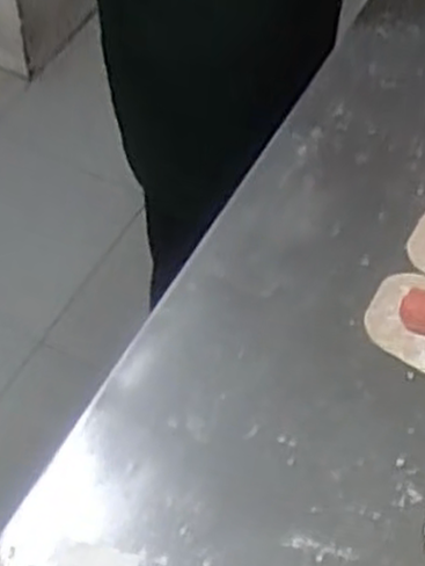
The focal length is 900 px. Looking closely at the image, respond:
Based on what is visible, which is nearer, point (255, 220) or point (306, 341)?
point (306, 341)

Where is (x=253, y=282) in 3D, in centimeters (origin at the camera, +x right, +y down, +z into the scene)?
(3.2, 0.0, 71.2)

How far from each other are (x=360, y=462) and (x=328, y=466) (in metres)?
0.023

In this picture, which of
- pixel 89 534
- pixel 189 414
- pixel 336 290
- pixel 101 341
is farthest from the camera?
pixel 101 341

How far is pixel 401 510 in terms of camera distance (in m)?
0.586

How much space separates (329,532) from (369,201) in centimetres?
29.9

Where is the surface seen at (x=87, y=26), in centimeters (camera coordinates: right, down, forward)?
(-24.9, -50.4, 185.0)

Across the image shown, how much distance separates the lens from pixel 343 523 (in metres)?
0.581

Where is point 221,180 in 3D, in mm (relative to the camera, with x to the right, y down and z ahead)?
(11, -122, 1112)

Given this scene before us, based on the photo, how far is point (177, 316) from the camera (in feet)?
2.261

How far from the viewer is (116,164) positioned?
1.849 metres

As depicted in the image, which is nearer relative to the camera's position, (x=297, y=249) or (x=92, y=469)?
(x=92, y=469)

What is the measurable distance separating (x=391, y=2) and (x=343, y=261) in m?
0.321

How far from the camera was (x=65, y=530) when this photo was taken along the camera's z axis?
568 millimetres

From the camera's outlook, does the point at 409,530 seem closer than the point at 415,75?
Yes

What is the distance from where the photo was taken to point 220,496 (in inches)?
23.20

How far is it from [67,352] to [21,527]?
1055mm

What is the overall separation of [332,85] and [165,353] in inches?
12.78

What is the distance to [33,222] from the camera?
1922 mm

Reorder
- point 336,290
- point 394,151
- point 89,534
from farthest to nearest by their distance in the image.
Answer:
1. point 394,151
2. point 336,290
3. point 89,534

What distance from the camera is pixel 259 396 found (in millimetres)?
637

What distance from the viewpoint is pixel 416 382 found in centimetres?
65.3

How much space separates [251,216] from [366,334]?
0.145 meters
